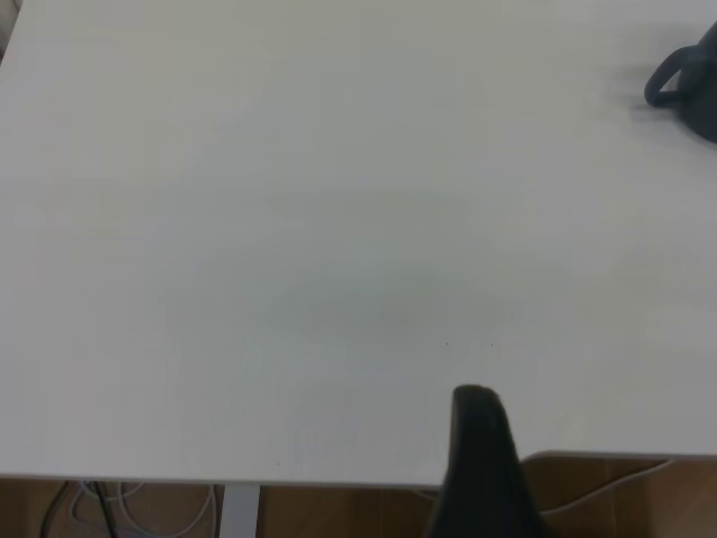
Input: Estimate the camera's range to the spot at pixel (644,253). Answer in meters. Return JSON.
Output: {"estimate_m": 0.514}
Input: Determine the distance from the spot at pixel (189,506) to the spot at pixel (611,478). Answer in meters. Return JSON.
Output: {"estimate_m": 0.769}
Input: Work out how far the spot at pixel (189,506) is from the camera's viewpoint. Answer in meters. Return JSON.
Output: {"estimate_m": 1.240}
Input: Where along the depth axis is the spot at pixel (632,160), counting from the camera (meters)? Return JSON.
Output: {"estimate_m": 0.551}
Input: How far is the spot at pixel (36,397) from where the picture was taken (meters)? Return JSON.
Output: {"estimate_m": 0.461}
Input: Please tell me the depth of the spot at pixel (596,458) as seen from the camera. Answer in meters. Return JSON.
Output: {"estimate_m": 0.474}
